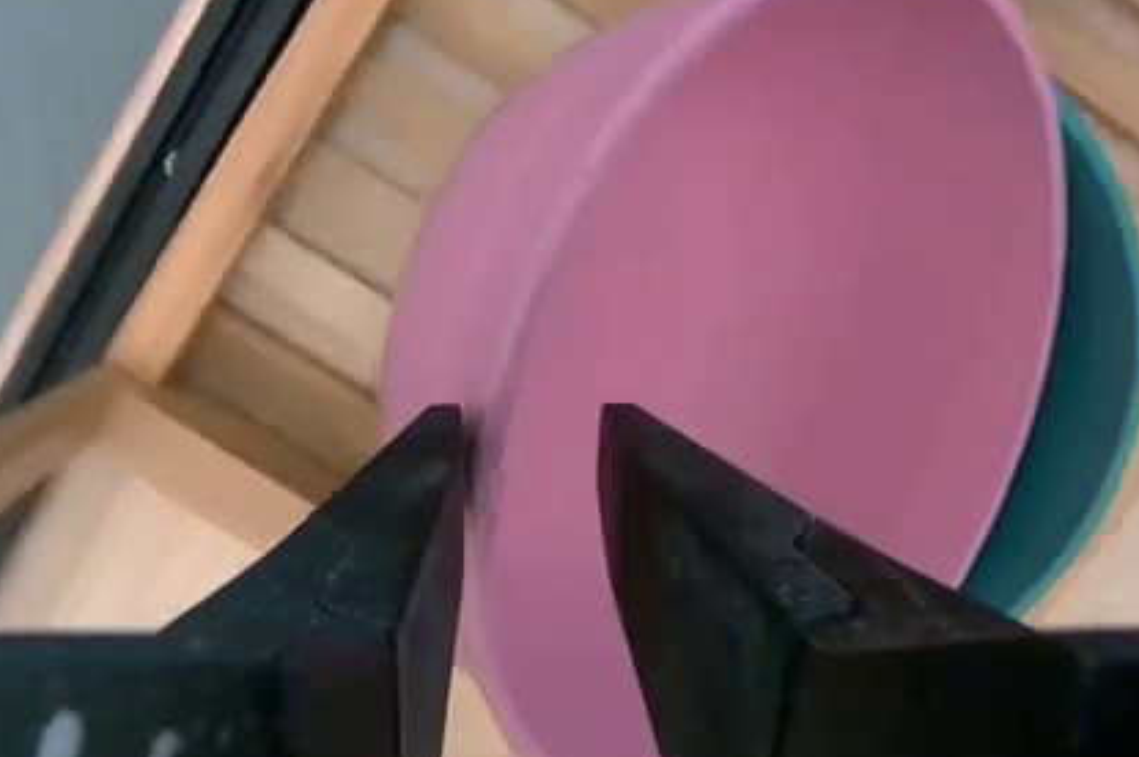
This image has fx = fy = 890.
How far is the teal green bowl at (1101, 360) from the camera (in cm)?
18.4
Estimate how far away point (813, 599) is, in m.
0.061
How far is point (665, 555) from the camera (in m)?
0.084
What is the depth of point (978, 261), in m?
0.175
